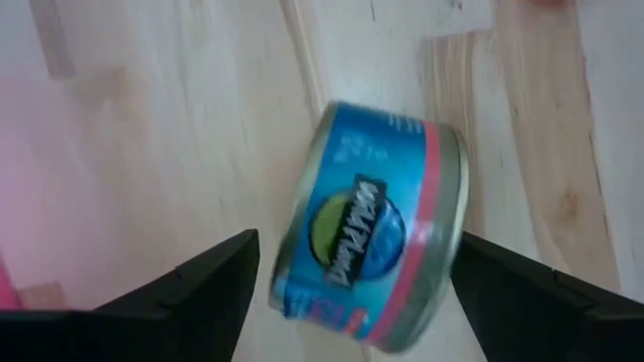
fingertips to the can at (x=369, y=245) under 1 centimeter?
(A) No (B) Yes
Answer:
(A)
